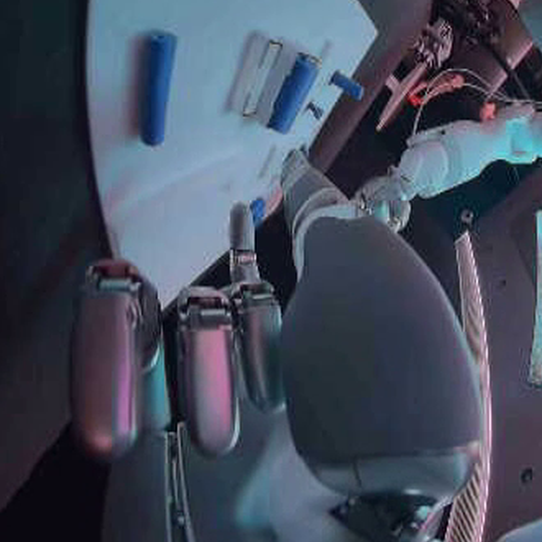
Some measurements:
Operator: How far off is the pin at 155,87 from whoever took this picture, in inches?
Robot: 3.3 in
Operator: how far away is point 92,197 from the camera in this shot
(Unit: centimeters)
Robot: 10.8 cm
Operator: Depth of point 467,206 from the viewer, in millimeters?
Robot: 2284 mm
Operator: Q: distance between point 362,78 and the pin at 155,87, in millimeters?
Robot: 433 mm
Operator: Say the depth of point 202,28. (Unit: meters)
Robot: 0.090 m
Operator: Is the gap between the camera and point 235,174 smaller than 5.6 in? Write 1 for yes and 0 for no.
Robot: 0
